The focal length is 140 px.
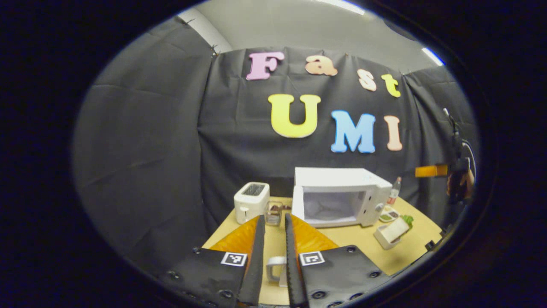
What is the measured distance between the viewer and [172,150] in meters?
0.629

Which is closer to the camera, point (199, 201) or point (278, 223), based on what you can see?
point (278, 223)

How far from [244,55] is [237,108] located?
574 mm

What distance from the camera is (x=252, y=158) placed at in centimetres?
88.2

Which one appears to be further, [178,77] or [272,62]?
[272,62]

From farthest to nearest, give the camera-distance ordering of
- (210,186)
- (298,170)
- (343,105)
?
(210,186) → (343,105) → (298,170)

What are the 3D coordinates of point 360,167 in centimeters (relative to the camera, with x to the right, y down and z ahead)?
(63.2, 9.2, 86.1)

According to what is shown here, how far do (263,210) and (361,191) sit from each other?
0.476 metres

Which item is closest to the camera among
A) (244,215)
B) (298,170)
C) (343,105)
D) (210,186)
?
(244,215)

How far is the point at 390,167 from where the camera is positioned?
809 mm

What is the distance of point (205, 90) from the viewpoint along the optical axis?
0.826 metres

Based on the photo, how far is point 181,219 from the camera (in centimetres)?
64.5

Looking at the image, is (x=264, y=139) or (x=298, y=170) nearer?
(x=298, y=170)

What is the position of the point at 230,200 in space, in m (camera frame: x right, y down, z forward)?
(-0.332, 0.375, 0.951)

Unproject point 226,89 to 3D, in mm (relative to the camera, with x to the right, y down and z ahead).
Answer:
(-352, -565, 851)

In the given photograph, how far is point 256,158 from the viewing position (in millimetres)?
883

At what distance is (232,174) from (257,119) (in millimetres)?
467

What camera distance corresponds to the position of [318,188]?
1.595ft

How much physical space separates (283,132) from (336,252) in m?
0.829

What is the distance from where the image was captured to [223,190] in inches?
37.20

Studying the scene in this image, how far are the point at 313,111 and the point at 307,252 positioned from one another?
90.8 centimetres

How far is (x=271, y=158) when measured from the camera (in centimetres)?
88.1

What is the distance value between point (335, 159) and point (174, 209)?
44.00 inches
